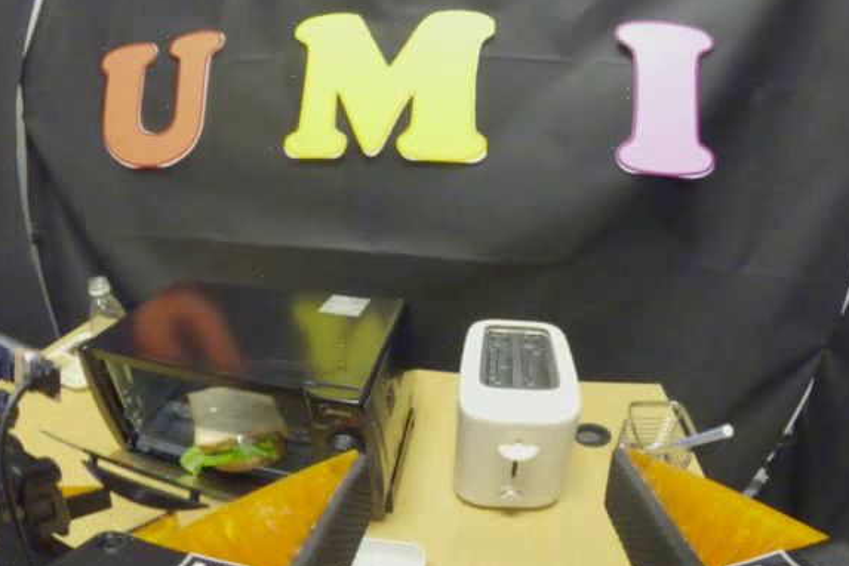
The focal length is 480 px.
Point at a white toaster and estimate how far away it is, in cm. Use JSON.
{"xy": [520, 400], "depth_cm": 44.6}
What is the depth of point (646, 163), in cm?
71.9
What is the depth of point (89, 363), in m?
0.383
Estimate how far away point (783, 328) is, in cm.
78.6
